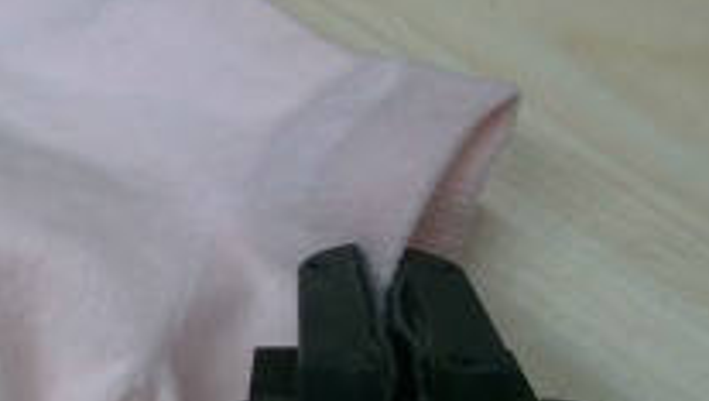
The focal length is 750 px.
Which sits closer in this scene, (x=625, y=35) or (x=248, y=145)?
(x=248, y=145)

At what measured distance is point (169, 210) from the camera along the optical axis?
0.116 metres

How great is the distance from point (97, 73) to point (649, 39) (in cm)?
10.4

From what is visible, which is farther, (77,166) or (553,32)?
(553,32)

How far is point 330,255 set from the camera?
10.0 cm

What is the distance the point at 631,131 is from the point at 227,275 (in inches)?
3.10

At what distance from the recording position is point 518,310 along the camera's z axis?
125 mm

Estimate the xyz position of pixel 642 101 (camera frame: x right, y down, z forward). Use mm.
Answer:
(52, -18, 141)

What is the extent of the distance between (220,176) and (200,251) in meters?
0.016

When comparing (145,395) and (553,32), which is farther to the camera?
(553,32)

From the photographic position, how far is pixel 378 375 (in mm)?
77

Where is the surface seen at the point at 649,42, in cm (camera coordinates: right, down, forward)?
(5.5, -2.9, 14.6)

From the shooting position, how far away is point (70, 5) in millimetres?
147

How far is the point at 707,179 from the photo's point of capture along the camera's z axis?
5.27 inches

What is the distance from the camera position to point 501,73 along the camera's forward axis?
0.145 meters

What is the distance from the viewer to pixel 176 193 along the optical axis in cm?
11.9

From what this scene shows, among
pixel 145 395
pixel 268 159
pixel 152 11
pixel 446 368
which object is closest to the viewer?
pixel 446 368

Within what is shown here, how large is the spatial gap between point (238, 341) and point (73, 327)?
0.076 feet

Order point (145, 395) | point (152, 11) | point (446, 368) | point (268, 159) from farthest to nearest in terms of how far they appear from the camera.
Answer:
point (152, 11) → point (268, 159) → point (145, 395) → point (446, 368)

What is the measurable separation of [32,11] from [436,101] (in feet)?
0.288

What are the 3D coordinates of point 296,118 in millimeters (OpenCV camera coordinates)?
(-10, -13, 124)

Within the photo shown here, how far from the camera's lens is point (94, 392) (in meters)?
0.098

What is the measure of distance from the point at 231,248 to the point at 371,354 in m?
0.040
